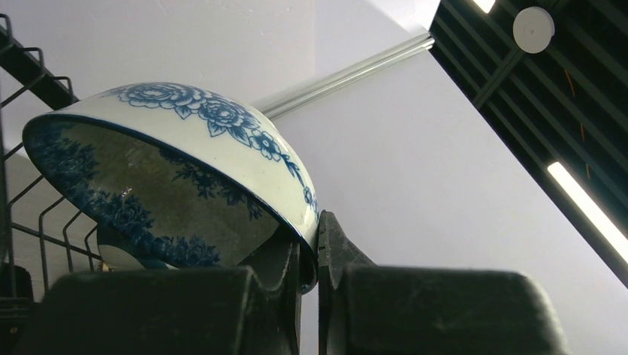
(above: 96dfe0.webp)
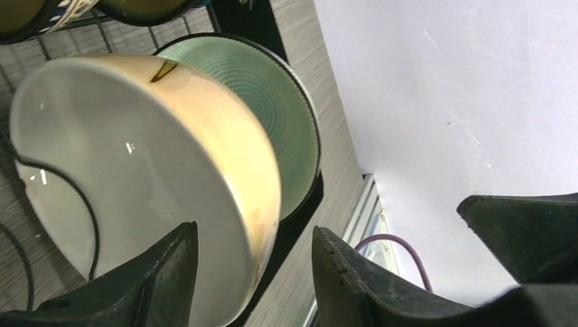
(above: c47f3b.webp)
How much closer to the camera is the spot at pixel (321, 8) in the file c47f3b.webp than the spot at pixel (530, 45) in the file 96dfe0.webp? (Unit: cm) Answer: 110.0 cm
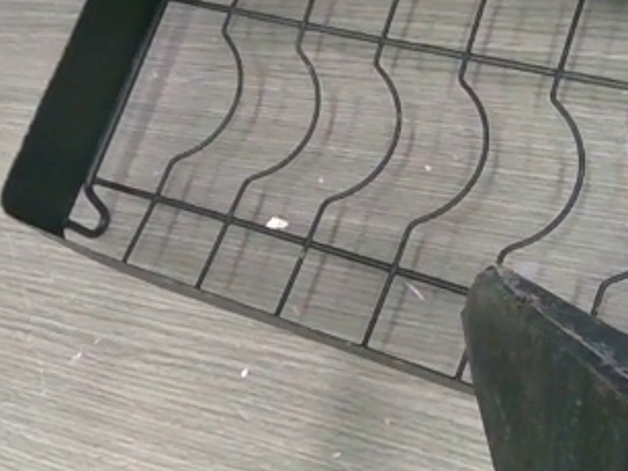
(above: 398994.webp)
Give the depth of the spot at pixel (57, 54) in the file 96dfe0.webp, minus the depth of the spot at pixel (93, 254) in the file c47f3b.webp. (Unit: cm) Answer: 27.4 cm
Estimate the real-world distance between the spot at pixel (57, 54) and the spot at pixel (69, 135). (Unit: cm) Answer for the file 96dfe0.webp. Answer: approx. 44.9 cm
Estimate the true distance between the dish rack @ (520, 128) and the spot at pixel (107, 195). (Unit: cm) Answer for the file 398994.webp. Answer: approx. 18.3 cm
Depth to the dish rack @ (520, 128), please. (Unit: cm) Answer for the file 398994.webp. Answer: approx. 35.4 cm
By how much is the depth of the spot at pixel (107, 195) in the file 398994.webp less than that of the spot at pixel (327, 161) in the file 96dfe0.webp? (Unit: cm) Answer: 38.5 cm
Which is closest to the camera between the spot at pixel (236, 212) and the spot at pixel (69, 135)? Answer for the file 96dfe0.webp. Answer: the spot at pixel (69, 135)
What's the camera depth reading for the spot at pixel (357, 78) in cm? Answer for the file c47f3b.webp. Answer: approx. 58.4 cm
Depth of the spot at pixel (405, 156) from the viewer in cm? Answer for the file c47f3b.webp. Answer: approx. 62.2 cm
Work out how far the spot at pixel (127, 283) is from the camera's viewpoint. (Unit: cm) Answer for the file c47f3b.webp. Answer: approx. 8.3 cm
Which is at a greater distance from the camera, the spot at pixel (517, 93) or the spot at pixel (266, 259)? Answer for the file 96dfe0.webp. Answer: the spot at pixel (517, 93)
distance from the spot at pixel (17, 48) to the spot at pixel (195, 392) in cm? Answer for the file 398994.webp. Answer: approx. 20.1 cm
